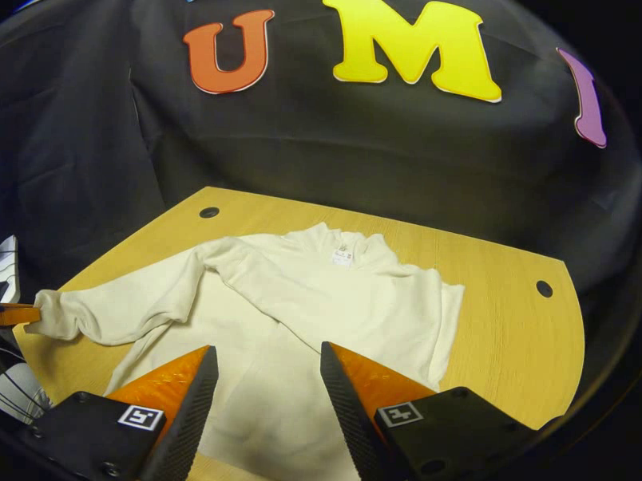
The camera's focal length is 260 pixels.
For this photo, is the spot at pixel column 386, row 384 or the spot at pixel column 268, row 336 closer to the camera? the spot at pixel column 386, row 384
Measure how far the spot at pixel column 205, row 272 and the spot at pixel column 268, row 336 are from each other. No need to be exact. 197 mm
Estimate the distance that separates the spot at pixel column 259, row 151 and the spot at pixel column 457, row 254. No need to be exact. 578 mm
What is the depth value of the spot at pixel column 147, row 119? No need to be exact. 649 mm
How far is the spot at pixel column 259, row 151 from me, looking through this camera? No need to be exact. 651 mm
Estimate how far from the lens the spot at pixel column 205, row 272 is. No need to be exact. 438 mm
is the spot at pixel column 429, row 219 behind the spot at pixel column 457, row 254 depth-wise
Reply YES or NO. YES
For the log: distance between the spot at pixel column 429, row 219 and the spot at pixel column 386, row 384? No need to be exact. 576 mm
